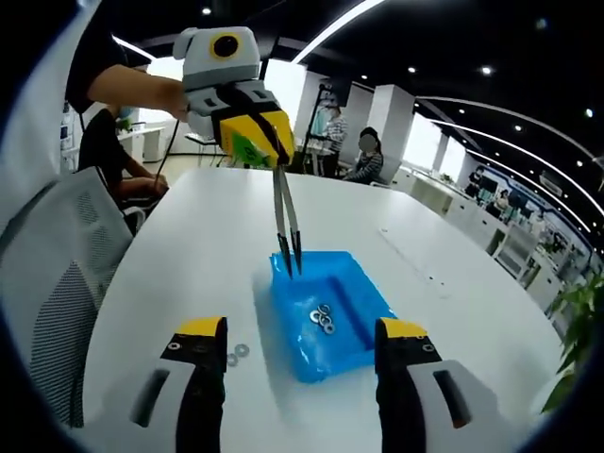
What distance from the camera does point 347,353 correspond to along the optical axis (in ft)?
0.649

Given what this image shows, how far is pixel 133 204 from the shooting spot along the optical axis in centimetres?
65.0

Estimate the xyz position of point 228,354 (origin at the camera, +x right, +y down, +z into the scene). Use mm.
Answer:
(-77, 129, 170)

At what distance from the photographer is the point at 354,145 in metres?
4.425

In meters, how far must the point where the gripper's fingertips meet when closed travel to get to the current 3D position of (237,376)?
0.110

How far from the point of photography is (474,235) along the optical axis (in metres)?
1.741

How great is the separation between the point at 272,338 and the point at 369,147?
93.46 inches

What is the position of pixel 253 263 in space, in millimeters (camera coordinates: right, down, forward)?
(-78, 52, 307)

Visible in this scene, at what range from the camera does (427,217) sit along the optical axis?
0.789 metres

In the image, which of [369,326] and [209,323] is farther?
[369,326]

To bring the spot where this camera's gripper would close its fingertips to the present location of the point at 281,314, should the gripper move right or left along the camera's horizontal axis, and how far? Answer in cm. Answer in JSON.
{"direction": "left", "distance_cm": 2.9}

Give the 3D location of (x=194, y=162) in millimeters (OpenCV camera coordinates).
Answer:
(-2171, -1368, 3435)

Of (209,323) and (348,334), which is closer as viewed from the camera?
(209,323)

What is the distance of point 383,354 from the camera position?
73mm

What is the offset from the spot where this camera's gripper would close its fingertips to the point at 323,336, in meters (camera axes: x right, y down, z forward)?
(0.020, 0.065, 0.089)

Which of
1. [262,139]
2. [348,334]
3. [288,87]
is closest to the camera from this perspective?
[262,139]

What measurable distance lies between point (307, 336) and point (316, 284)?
0.308 ft

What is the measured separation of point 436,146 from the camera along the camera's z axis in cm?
461.6

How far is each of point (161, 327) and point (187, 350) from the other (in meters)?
0.164

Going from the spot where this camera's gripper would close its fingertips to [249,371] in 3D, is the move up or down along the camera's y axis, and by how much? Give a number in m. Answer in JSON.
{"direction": "down", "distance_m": 0.080}

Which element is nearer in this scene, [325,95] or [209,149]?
[325,95]

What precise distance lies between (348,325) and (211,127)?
26.3cm

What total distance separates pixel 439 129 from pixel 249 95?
6.598 m

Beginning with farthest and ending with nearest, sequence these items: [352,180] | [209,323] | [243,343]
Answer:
[352,180]
[243,343]
[209,323]

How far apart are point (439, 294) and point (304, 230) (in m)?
0.325

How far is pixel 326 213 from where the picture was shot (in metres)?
0.547

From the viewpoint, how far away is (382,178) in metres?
2.300
